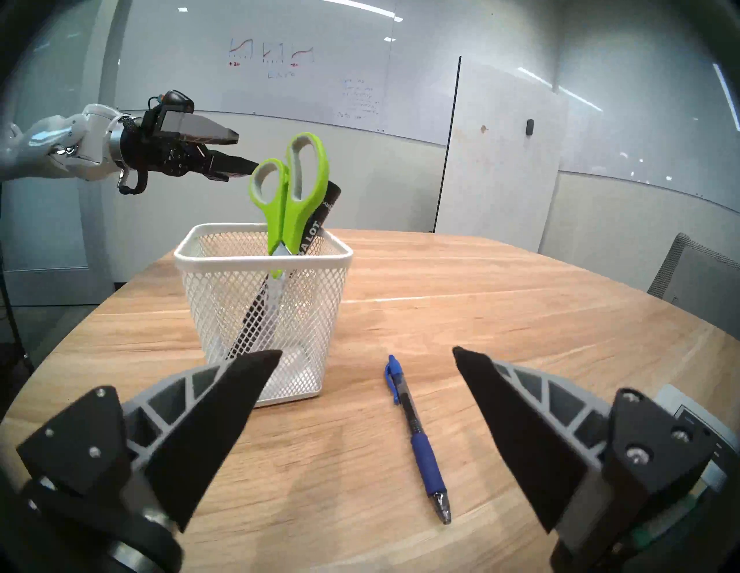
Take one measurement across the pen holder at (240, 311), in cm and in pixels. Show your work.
Physical size ≈ 8.2 cm
Edges: (190, 308), (335, 321)
Size in the image = √((335 − 190)² + (321 − 308)²) = 146 px
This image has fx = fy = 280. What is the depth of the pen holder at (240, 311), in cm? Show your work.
Depth = focal length × physical size ÷ size in the image = 280 × 8.2 ÷ 146 = 15.7 cm
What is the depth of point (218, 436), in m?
0.073
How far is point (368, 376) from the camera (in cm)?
22.9
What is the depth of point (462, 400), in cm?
21.3
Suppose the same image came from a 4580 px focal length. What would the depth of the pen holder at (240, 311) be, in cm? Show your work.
Depth = focal length × physical size ÷ size in the image = 4580 × 8.2 ÷ 146 = 257.2 cm
